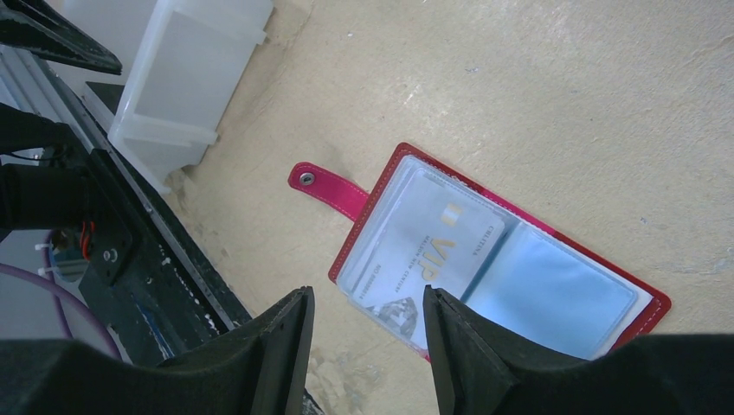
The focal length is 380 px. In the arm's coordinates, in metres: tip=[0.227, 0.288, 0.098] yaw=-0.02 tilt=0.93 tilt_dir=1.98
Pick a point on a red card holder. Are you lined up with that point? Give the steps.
Red card holder: pixel (314, 181)
Spot straight below the gripper: (439, 282)
Offset right in the image ≈ -0.074 m
Offset up in the image ≈ 0.065 m
Image right, in the arm's axes = (cos(yaw), sin(yaw)) = (cos(-0.02), sin(-0.02)) = (1.000, -0.020)
Image up, in the arm's axes = (-sin(yaw), cos(yaw)) = (0.020, 1.000)
Move = offset right × image right + offset up × image up = -0.074 × (1.000, -0.020) + 0.065 × (0.020, 1.000) = (-0.073, 0.066) m
Goal = tip + move = (0.227, 0.288) + (-0.073, 0.066) = (0.154, 0.354) m
Length of the move = √((-0.073)² + 0.066²) = 0.098 m
Lined up (within 0.02 m)? 0.098 ≥ 0.02, so no
